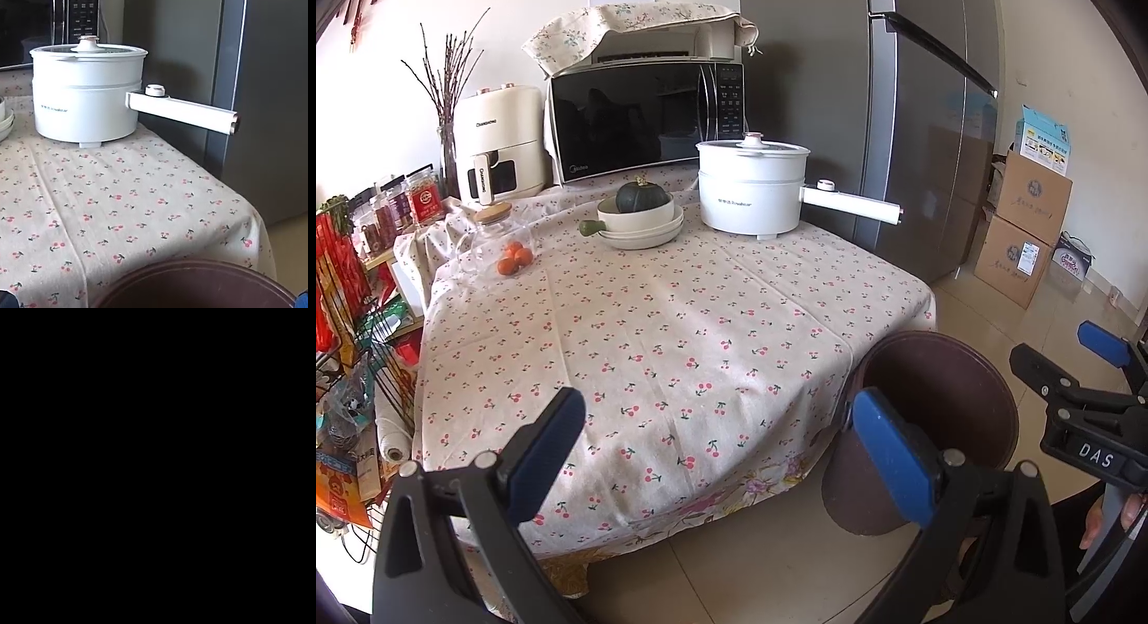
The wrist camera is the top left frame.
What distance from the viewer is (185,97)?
77.9 cm

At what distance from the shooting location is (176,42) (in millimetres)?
782

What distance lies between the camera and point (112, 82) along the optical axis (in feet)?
1.921

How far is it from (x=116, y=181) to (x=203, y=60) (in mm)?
351

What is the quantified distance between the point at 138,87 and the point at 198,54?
166mm

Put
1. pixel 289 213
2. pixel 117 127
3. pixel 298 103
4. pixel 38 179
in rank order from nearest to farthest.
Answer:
pixel 38 179
pixel 117 127
pixel 298 103
pixel 289 213

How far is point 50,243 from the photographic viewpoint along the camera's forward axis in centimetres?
35.5

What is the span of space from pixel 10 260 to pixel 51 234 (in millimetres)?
61

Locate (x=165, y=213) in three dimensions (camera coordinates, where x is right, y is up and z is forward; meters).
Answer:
(0.015, -0.077, 0.429)

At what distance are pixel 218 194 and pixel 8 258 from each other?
304 mm

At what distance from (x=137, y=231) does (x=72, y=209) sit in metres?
0.098

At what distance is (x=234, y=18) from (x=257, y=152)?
0.301 m

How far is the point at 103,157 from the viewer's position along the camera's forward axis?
58.5cm

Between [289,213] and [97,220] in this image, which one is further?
[289,213]

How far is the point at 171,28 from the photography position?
78.9 cm

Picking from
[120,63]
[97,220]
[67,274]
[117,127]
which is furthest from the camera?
[117,127]

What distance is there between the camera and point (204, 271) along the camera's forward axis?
1.267 ft

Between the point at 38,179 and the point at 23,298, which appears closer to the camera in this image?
the point at 23,298

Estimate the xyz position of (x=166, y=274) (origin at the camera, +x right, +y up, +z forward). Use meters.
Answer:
(0.015, -0.143, 0.377)

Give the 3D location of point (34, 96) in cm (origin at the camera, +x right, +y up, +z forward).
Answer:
(-23.6, 12.0, 62.4)

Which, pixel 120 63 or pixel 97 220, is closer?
pixel 97 220

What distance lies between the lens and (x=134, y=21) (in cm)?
97.4

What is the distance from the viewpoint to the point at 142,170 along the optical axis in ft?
1.785
